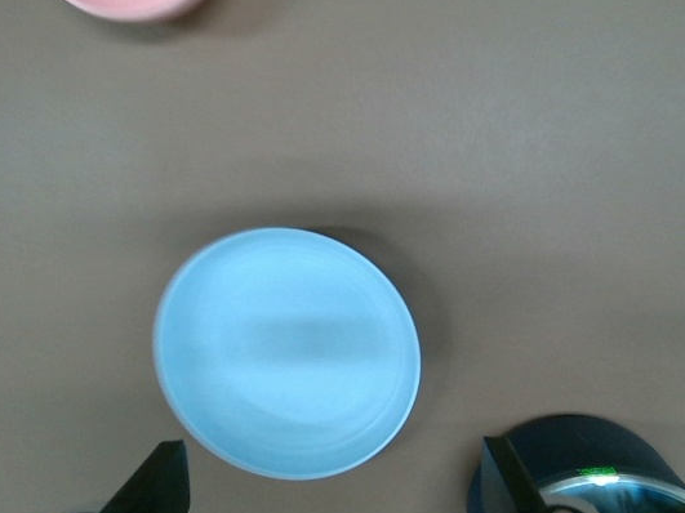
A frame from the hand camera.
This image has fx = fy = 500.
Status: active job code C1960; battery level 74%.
(1) What's the distance to the spot at (470,362) from the camera position in cm?
Solution: 37.5 cm
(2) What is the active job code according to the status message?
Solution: The active job code is C1960.
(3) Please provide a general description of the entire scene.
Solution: A round, light blue plate rests on a plain greyish-brown surface, casting a soft shadow. Part of a pink object is visible at the top left edge. Dark gripper parts appear along the bottom edge, and a dark, rounded object with a shiny, lit area is at the bottom right.
(4) From this vantage point, how far off is the spot at (274,422) in cm?
Solution: 40.0 cm
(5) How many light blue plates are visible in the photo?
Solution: One light blue plate
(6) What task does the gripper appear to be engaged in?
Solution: The gripper appears to be positioned above a tabletop, possibly to handle tableware.
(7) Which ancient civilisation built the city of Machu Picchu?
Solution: Machu Picchu was built by the Inca civilisation.
